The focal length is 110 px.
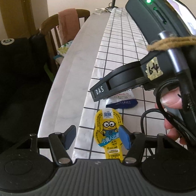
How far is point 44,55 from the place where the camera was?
538mm

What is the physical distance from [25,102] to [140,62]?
44.3cm

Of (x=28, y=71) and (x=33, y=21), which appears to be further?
(x=33, y=21)

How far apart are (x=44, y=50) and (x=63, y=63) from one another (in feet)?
1.147

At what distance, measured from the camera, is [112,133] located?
0.555 ft

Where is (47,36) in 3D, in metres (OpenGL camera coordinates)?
(-0.276, 0.339, -0.510)

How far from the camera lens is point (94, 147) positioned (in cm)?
16.8

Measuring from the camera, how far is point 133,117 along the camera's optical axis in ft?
0.668

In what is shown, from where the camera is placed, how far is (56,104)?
21.0cm

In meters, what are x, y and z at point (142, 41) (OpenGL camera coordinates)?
(0.180, 0.230, -0.393)

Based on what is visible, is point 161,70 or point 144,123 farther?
point 144,123

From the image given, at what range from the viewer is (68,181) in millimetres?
42

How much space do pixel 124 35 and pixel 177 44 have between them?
434 millimetres

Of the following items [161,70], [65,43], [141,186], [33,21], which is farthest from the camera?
[33,21]

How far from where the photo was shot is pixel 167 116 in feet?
0.302

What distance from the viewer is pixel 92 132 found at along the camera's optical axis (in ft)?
0.600

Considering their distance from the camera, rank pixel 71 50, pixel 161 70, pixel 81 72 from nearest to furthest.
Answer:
pixel 161 70, pixel 81 72, pixel 71 50

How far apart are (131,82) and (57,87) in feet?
0.600

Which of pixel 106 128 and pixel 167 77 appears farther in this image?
pixel 106 128

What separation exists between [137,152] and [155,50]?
0.070m

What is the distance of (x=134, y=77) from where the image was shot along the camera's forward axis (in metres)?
0.091

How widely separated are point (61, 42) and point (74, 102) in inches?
25.79

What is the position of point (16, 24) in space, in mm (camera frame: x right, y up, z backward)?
(-1507, 1385, -1334)
